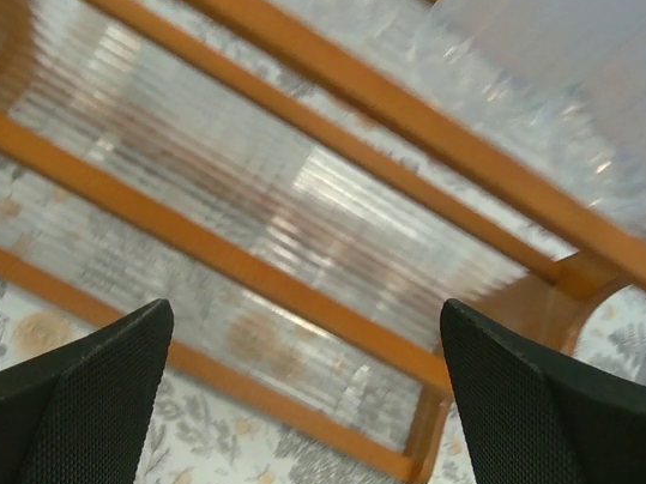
[request] Please report the distance between the lens and pixel column 320, row 339. Reply in plain English.
[reply] The z-distance from the camera to pixel column 320, row 339 is 452 millimeters.
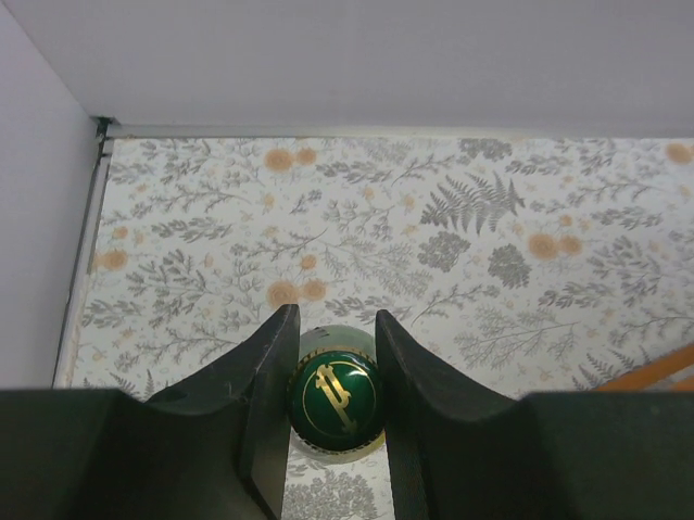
[request] Please report the distance between the lens and pixel column 627, row 86. Reply in plain English.
[reply] The z-distance from the camera to pixel column 627, row 86 is 602 millimeters.
